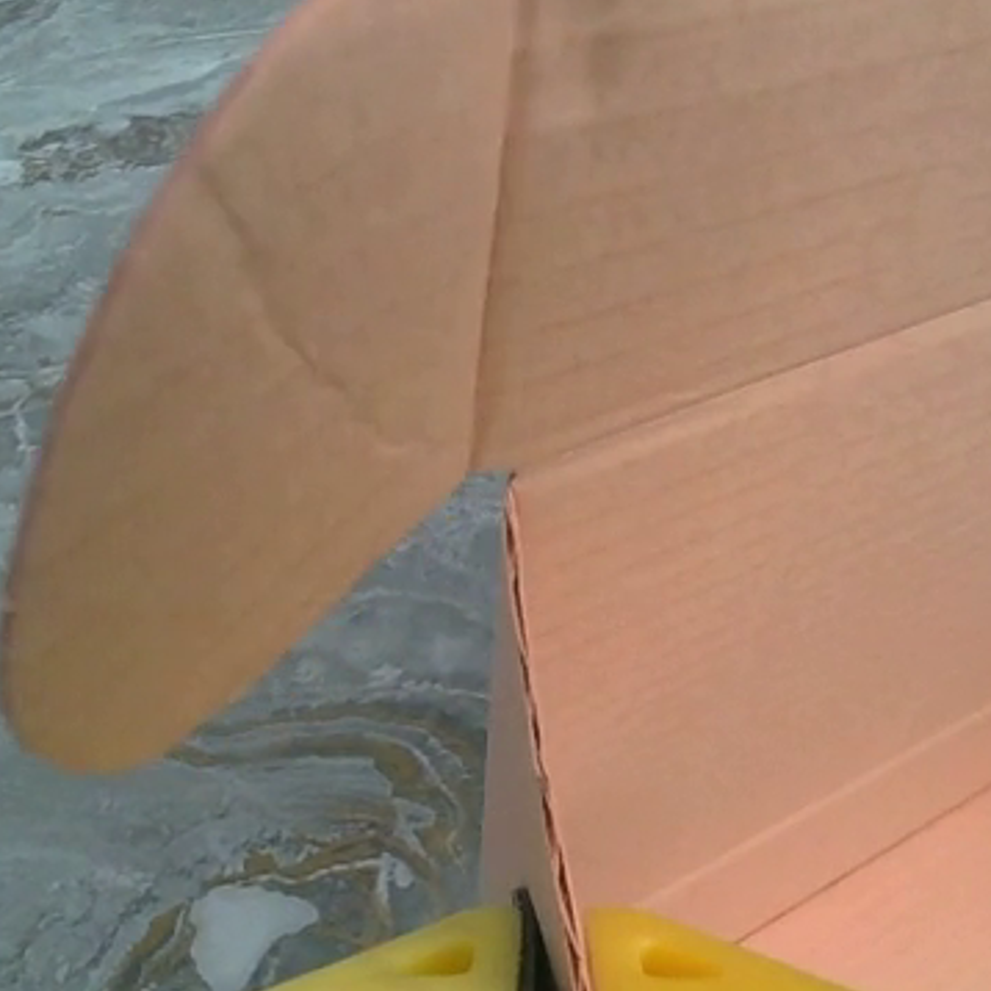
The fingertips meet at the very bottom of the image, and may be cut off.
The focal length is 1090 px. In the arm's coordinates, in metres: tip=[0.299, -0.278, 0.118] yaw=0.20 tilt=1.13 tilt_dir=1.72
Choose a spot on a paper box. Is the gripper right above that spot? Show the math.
Paper box: pixel (906, 275)
Going straight down, the gripper lands at: (557, 969)
Gap right in the picture ~ 0.021 m
Gap up in the picture ~ 0.038 m
Picture right, in the arm's axes = (cos(yaw), sin(yaw)) = (cos(0.20), sin(0.20)) = (0.980, 0.199)
Picture up, in the arm's axes = (-sin(yaw), cos(yaw)) = (-0.199, 0.980)
Move = gap right * picture right + gap up * picture up = 0.021 * (0.980, 0.199) + 0.038 * (-0.199, 0.980) = (0.013, 0.041) m
Goal = tip + move = (0.299, -0.278) + (0.013, 0.041) = (0.312, -0.237) m
Length of the move = sqrt(0.013**2 + 0.041**2) = 0.043 m
Lined up (within 0.02 m)? 0.043 >= 0.02, so no
